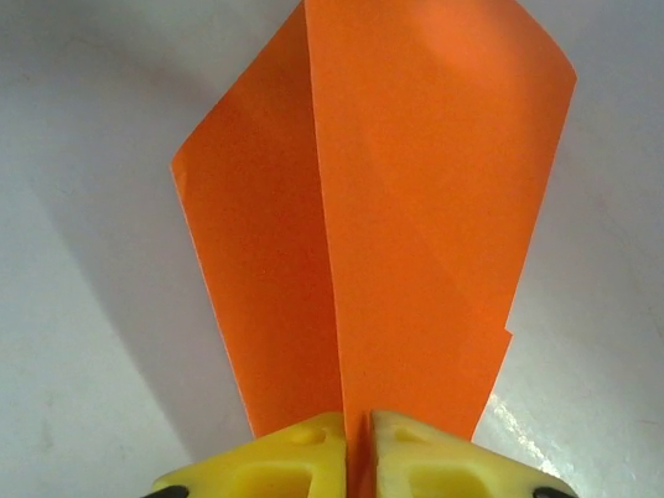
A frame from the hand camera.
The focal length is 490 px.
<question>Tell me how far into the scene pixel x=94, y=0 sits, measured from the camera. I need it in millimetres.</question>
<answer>Approx. 149 mm.</answer>
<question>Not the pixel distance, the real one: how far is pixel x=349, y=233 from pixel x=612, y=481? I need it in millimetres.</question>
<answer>Approx. 93 mm.</answer>
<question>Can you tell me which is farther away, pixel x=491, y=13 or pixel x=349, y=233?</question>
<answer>Pixel x=491, y=13.</answer>
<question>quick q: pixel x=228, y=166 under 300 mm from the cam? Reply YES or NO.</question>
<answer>YES.</answer>
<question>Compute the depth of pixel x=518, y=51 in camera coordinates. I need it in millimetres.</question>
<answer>Approx. 180 mm.</answer>
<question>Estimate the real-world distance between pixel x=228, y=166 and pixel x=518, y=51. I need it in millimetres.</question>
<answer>Approx. 119 mm.</answer>
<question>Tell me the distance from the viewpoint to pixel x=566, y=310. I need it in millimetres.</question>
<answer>Approx. 138 mm.</answer>
